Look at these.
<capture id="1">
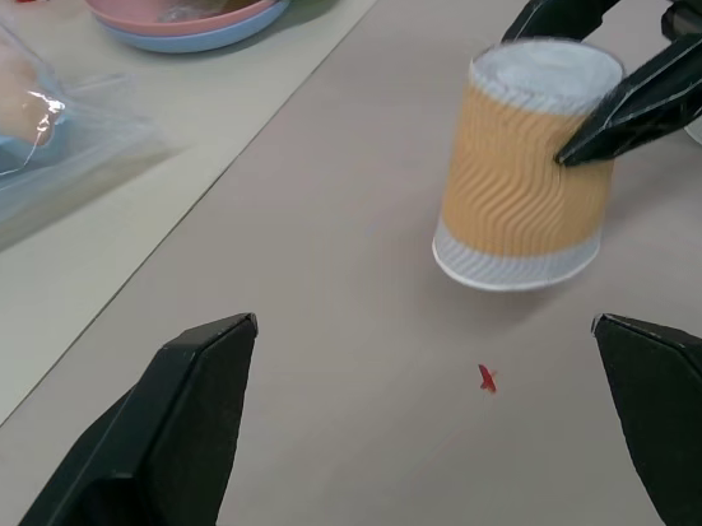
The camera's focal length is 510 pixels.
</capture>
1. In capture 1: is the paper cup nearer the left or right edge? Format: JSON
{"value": "right"}
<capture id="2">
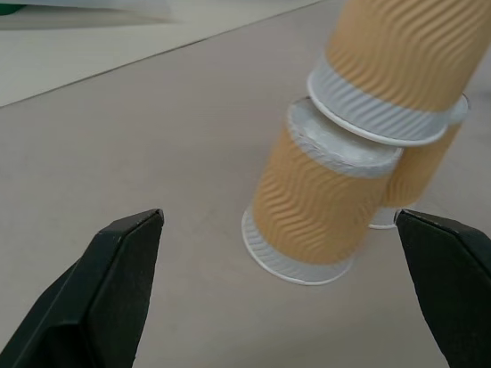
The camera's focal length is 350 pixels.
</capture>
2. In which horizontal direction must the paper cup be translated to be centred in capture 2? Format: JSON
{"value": "left"}
